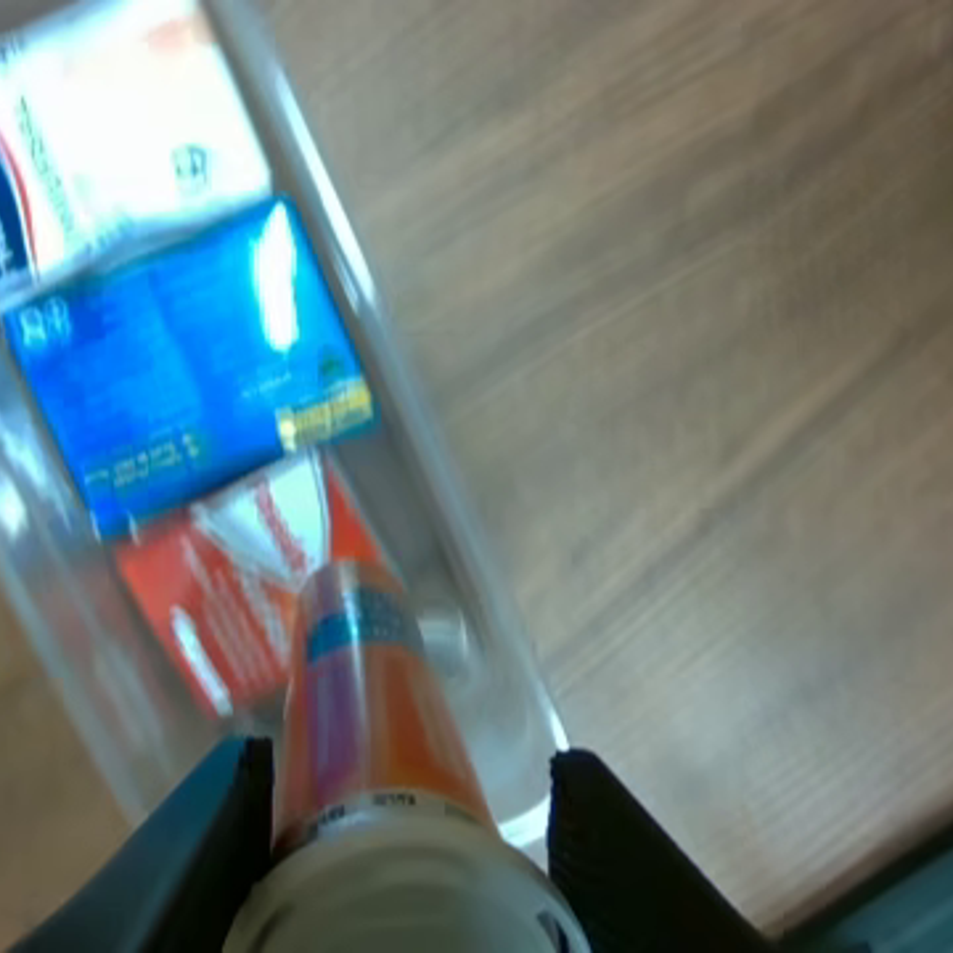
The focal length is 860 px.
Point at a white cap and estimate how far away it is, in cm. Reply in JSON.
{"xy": [411, 885], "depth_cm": 7.1}
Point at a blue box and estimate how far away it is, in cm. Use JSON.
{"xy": [186, 358], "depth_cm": 30.2}
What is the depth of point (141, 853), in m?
0.066
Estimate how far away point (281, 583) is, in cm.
31.8
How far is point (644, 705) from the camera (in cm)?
37.4
